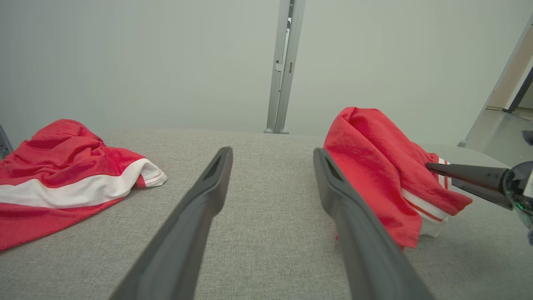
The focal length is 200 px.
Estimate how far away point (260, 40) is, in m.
0.670
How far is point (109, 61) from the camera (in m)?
0.641
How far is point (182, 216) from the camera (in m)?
0.066
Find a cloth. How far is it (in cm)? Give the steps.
Position in the image: (380, 159)
Endpoints: (348, 107), (441, 228)
Size in pixels = √((441 − 348)² + (228 − 107)²) = 153 px
Real size ≈ 18.6 cm
Distance = focal length × real size ÷ size in pixels = 200 × 18.6 ÷ 153 = 24.3 cm
